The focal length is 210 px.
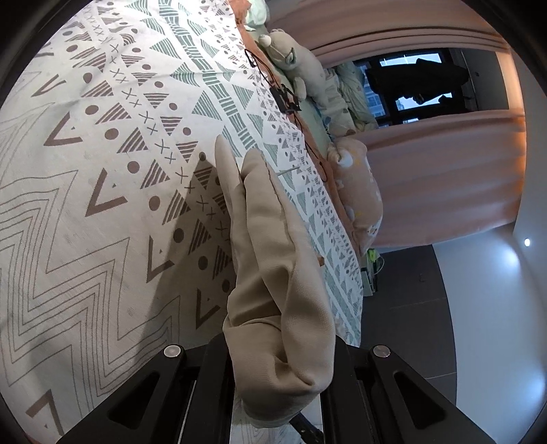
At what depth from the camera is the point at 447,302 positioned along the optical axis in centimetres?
138.2

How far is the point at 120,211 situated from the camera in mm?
153

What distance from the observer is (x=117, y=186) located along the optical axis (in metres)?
0.15

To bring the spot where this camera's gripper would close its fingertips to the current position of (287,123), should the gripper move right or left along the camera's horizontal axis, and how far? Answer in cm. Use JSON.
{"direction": "right", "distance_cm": 4.0}

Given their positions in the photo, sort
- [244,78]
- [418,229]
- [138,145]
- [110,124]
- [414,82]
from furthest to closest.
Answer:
[418,229] > [414,82] > [244,78] > [138,145] > [110,124]

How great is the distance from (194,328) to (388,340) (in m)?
1.86

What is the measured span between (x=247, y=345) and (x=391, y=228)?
203.9 cm

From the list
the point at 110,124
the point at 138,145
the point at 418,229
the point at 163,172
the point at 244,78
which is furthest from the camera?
the point at 418,229

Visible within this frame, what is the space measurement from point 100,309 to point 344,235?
2.959 ft

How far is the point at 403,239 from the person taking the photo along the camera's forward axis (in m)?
1.73

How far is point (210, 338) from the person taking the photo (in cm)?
21.9

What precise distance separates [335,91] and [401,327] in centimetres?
200.4

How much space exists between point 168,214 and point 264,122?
1.317ft

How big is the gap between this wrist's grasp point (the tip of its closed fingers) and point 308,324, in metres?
0.07

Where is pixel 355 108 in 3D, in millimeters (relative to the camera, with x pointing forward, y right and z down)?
(1366, 646, -1036)

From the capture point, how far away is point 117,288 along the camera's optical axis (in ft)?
0.46

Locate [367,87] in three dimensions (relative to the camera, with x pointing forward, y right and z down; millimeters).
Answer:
(1499, 898, -1454)

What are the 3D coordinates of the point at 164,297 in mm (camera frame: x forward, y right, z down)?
(181, -108, 59)

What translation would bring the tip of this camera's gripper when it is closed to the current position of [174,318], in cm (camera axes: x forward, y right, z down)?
(5.4, -10.1, 4.7)

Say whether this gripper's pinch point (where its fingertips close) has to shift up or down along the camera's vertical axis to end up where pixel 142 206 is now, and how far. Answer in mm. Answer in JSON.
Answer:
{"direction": "up", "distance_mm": 66}

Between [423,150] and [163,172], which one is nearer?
[163,172]

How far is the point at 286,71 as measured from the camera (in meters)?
0.80

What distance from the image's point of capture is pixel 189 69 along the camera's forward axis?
27.1 cm

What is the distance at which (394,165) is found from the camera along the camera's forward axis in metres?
1.41

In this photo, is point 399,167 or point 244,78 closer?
point 244,78

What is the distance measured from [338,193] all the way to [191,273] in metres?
0.97

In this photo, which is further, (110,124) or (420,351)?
(420,351)
